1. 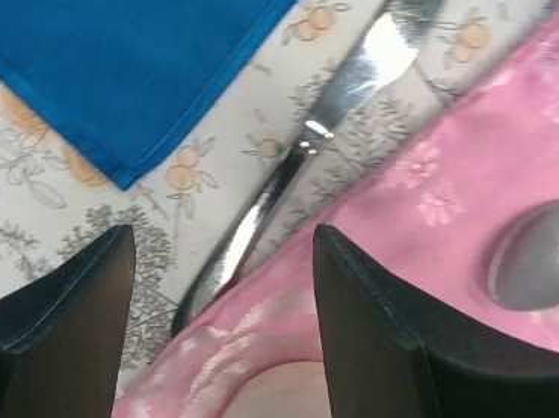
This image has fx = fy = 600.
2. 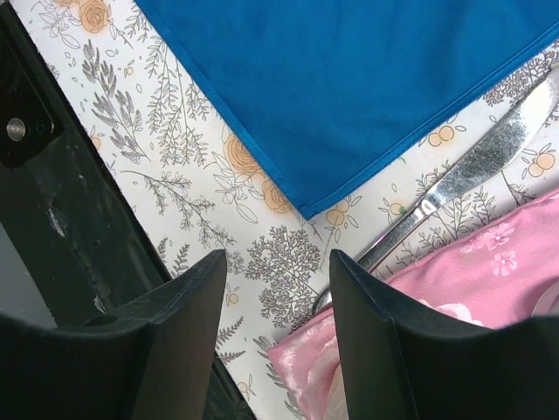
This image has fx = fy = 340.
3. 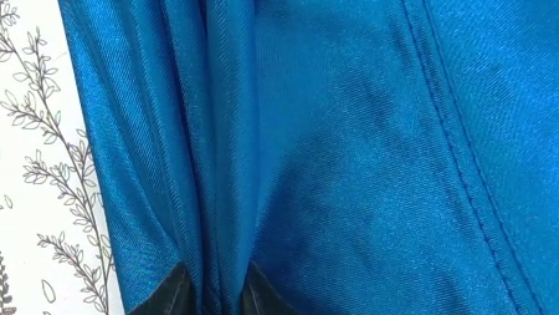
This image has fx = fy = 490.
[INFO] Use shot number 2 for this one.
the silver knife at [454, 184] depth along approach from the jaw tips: 3.0 inches
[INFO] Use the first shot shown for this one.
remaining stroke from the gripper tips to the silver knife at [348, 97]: 3.9 inches
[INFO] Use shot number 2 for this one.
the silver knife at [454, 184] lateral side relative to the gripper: right
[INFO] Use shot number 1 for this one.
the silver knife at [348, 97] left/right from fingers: 2.0 inches to the right
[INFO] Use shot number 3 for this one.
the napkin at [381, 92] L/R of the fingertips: right
